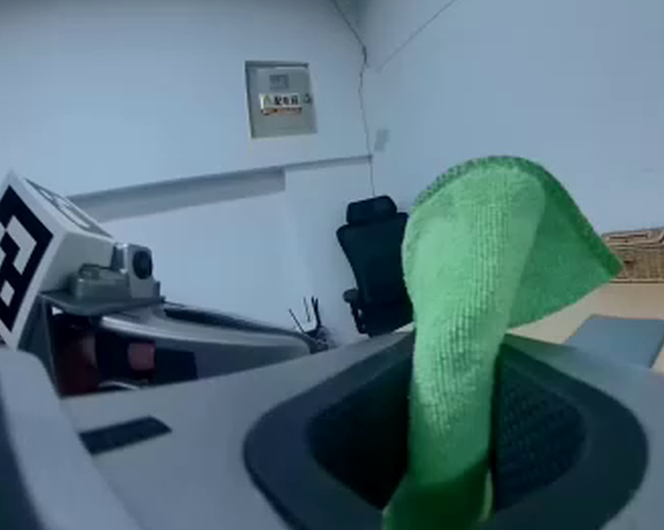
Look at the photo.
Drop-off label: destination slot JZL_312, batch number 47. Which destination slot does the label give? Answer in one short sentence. The destination slot is JZL_312.
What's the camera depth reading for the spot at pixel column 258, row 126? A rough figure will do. It's about 207 cm away.
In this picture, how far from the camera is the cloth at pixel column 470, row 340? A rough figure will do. About 8 cm.
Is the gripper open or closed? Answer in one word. Closed
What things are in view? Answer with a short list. Green cloth, black office chair, wall-mounted electrical box, black-and-white marker cube, woven basket
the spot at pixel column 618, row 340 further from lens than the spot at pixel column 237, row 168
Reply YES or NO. NO
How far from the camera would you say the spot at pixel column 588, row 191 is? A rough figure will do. 90 cm, roughly.
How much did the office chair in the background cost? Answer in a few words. Can't tell from the photo.
